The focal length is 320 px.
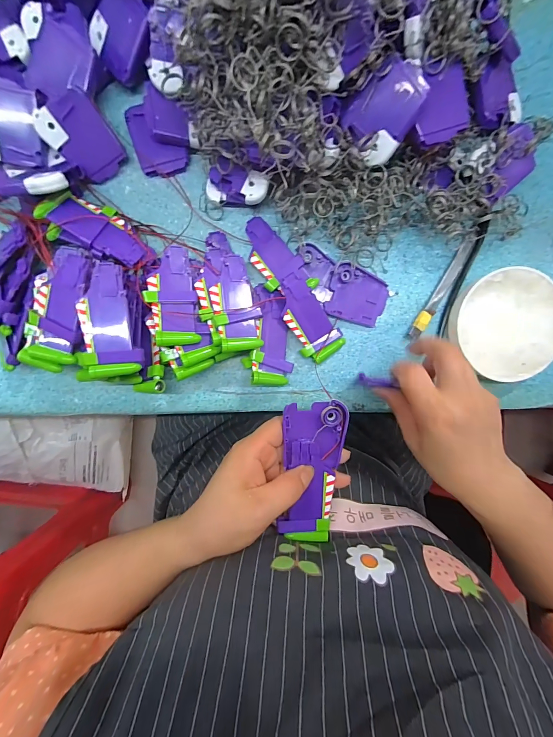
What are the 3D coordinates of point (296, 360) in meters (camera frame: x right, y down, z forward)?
(0.021, -0.009, 0.328)

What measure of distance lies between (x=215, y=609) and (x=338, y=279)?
28.7 centimetres

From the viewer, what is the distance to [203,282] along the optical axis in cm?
29.3

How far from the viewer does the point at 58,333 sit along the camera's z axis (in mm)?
264

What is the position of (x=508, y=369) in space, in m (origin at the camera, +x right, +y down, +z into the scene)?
(0.226, 0.001, 0.308)

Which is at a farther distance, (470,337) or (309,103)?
(470,337)

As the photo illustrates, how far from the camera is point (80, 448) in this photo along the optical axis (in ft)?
2.830

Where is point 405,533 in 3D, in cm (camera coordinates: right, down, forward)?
(11.1, 14.2, 27.4)

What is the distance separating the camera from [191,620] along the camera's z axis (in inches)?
8.21

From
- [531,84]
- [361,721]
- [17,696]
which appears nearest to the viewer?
[361,721]

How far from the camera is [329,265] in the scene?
318 millimetres

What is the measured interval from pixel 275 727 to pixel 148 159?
41.8 centimetres

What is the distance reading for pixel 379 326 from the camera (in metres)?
0.325

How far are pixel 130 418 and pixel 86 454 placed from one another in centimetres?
15.0

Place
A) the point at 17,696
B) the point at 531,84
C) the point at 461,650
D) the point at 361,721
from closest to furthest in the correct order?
1. the point at 361,721
2. the point at 461,650
3. the point at 17,696
4. the point at 531,84

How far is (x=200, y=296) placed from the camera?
0.290m

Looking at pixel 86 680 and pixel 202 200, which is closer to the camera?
pixel 86 680

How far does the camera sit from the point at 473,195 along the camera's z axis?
28.3 centimetres

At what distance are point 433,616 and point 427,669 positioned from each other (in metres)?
0.036

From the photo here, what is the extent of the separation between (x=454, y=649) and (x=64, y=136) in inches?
18.64

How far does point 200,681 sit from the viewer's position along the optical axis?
0.182m

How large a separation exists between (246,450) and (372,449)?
10.54 inches

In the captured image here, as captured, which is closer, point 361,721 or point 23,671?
point 361,721
